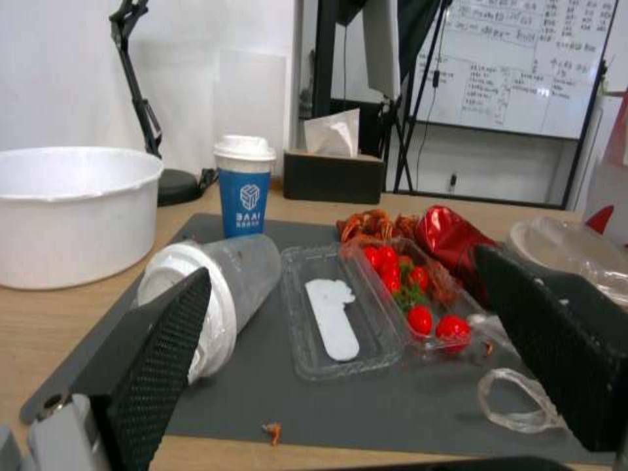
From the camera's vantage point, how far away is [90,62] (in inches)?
29.16

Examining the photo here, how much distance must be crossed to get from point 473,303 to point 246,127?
1.893ft

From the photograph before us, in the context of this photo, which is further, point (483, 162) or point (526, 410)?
point (483, 162)

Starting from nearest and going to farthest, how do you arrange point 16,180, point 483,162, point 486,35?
point 16,180, point 486,35, point 483,162

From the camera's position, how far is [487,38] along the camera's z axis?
7.546 ft

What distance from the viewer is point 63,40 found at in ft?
2.384

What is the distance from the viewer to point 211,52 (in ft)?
2.428

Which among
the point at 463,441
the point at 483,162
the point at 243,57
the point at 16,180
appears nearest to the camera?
the point at 463,441

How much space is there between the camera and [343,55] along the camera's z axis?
234.6cm

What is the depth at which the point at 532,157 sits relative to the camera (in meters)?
2.770

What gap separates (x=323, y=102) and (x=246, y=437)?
31.03 inches

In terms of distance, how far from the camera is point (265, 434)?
9.44 inches

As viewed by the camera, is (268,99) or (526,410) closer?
(526,410)

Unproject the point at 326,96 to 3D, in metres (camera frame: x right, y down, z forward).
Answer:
(0.037, -0.302, 0.903)

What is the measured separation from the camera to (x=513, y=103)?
2427 mm

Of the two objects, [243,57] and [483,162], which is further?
[483,162]

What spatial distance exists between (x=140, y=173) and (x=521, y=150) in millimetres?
3094

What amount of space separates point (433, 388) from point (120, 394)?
279mm

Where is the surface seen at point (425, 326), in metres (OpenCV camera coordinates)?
(0.118, 0.070, 0.334)

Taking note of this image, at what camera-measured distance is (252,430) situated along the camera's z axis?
0.242 m

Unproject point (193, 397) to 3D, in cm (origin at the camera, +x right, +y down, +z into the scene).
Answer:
(-10.0, 9.9, 26.2)

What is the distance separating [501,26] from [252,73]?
234.0 cm

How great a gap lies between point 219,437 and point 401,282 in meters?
0.256
